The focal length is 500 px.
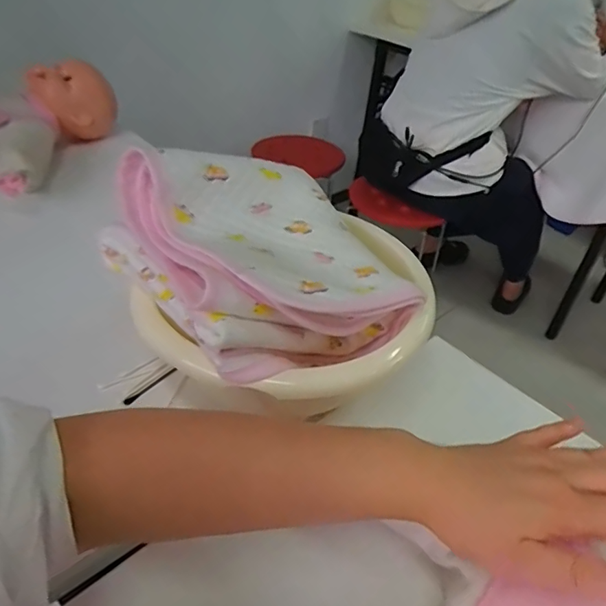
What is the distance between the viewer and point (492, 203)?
153.3 cm

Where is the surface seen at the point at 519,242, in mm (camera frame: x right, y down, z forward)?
(700, -196, 1617)

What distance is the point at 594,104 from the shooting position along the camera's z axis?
1250 millimetres

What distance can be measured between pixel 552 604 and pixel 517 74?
1.201m

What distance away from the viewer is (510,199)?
152.2cm

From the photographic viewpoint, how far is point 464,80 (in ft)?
3.913

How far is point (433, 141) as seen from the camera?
127.6 centimetres

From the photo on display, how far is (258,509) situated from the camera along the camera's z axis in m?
0.267

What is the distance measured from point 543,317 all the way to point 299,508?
1647 millimetres

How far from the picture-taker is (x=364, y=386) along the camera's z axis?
0.358 metres

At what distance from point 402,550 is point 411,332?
0.500ft

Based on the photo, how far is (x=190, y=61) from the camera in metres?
0.950

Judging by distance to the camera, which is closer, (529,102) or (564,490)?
(564,490)

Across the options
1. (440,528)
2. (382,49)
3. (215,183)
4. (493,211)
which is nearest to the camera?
(440,528)

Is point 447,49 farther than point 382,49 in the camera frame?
No

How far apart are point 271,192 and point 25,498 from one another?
11.25 inches

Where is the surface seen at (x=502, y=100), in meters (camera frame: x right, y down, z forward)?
(0.468, -0.475, 1.174)

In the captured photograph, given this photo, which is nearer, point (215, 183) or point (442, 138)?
point (215, 183)

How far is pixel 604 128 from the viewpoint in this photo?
1.281m

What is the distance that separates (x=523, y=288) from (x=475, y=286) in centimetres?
16.7

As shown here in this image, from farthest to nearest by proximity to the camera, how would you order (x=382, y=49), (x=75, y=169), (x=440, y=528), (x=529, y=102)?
(x=382, y=49), (x=529, y=102), (x=75, y=169), (x=440, y=528)

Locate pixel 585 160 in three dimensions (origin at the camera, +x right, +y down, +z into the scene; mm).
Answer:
(761, -384, 1348)

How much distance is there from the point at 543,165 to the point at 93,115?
3.850 ft
